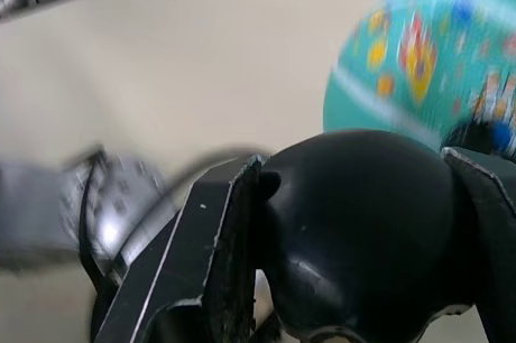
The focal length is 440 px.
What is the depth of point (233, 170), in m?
0.083
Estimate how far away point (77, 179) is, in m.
0.261
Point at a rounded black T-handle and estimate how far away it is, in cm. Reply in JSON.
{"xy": [356, 226], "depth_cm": 7.5}
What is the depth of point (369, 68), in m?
0.227
